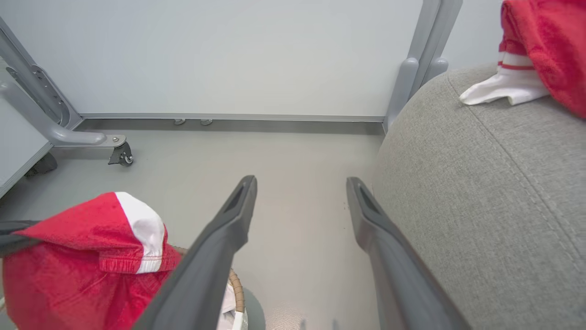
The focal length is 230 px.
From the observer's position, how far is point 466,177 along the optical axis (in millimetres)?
190

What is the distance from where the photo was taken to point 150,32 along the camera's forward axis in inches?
19.67

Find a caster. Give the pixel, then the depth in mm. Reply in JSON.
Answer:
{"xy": [121, 156], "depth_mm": 593}

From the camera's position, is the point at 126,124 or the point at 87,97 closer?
the point at 87,97

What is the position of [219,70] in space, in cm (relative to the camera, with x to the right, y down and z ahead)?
(-18.2, -23.2, 55.5)

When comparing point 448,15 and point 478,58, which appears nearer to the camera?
point 448,15

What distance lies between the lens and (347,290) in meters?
0.40

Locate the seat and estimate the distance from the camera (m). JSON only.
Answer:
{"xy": [480, 183], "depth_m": 0.178}

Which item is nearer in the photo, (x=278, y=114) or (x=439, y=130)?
(x=439, y=130)

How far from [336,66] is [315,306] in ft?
1.64

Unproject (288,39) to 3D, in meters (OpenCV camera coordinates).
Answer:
(-0.010, -0.275, 0.494)

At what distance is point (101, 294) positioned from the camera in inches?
9.14

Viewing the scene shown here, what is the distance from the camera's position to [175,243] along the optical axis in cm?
47.2

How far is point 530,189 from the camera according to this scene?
151 mm

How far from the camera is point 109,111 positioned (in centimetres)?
67.1

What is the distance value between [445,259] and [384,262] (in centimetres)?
16.5

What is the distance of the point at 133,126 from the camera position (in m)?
0.76

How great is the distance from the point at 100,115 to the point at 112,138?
15.8 centimetres

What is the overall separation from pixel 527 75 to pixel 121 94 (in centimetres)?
82.2
